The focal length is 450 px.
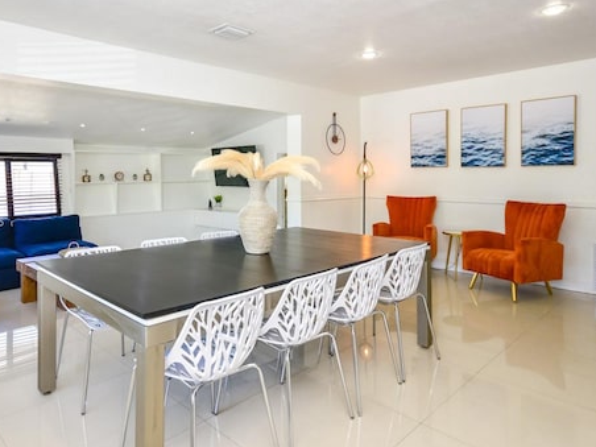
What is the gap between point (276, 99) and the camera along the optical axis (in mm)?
5318

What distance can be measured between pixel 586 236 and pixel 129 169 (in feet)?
20.8

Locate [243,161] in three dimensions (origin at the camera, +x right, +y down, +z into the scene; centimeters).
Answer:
(-36, -40, 286)

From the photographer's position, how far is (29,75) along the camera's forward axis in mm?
3264

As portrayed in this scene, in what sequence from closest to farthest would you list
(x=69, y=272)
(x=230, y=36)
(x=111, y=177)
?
(x=69, y=272), (x=230, y=36), (x=111, y=177)

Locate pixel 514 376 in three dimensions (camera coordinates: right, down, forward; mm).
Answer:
(1376, 979, 3004)

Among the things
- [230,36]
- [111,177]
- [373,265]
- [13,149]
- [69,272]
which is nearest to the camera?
[69,272]

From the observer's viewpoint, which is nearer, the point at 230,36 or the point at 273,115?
the point at 230,36

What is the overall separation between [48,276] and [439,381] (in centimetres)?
240

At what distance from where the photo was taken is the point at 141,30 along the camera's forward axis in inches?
137

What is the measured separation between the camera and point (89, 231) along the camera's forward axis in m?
6.55

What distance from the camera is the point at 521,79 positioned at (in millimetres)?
5344

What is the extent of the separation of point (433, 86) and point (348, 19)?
9.69 ft

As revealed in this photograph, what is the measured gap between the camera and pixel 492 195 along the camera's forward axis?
5.70 metres

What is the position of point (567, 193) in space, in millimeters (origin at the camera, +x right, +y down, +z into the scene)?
(2929, -332, 5194)

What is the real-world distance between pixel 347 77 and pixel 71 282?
4170 millimetres

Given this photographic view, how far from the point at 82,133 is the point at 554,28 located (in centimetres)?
559

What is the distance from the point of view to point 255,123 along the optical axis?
667cm

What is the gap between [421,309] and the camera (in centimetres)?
338

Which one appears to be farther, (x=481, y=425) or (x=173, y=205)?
(x=173, y=205)

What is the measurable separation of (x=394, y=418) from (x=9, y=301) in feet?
13.2

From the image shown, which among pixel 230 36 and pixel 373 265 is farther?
pixel 230 36

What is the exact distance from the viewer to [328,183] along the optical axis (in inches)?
244
